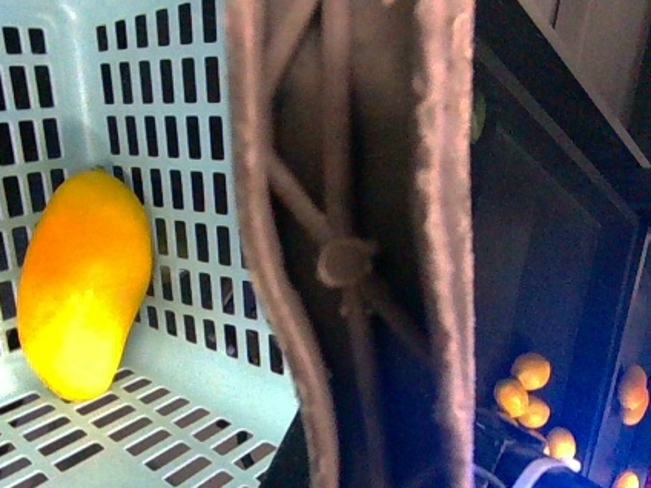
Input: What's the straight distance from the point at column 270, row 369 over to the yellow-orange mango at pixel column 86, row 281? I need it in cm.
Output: about 9.7 centimetres
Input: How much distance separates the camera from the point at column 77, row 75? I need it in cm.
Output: about 30.7 centimetres
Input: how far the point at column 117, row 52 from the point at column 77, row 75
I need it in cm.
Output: about 3.2 centimetres
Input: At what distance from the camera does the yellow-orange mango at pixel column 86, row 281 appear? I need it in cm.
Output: about 28.0 centimetres
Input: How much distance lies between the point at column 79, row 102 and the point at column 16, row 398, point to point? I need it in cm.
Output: about 16.0 centimetres
